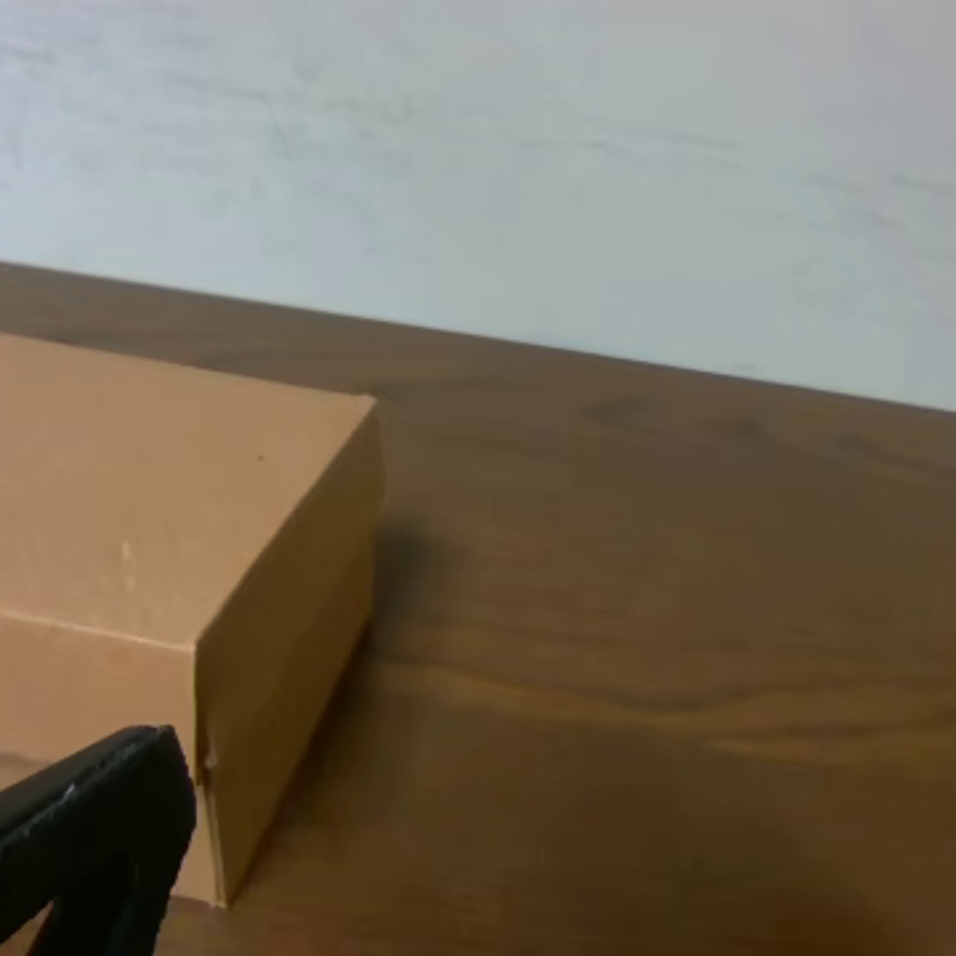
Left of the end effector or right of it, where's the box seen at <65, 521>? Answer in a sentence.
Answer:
Relative to my fingers, the box seen at <65, 521> is on my left.
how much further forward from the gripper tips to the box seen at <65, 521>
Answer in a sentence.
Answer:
Moving straight along its axis, the tool tip reaches the level of the box seen at <65, 521> after 11.9 centimeters.
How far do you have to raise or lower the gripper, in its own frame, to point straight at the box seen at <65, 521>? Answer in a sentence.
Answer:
The up/down offset of the box seen at <65, 521> from the tool axis, in gripper coordinates, is 3.0 centimeters down.
